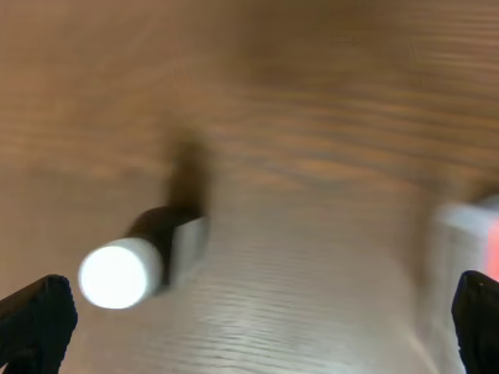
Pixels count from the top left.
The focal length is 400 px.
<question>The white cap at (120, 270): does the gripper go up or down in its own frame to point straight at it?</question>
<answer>Down.</answer>
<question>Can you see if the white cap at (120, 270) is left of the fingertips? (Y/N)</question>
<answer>Y</answer>
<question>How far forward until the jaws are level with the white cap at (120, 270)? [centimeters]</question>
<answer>About 6.8 cm.</answer>
